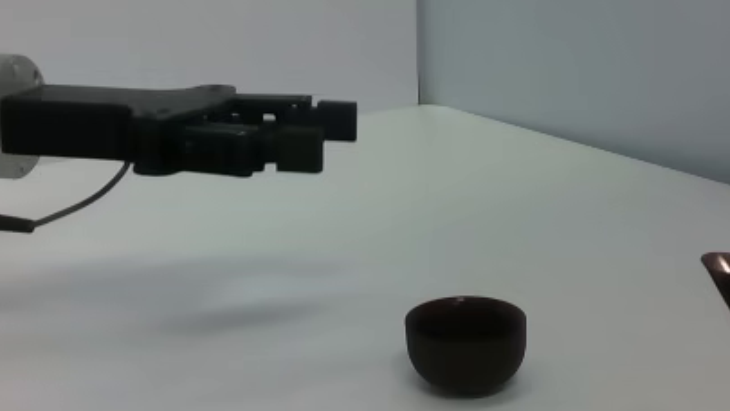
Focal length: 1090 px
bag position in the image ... Bag not found.
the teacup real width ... 4.8 cm.
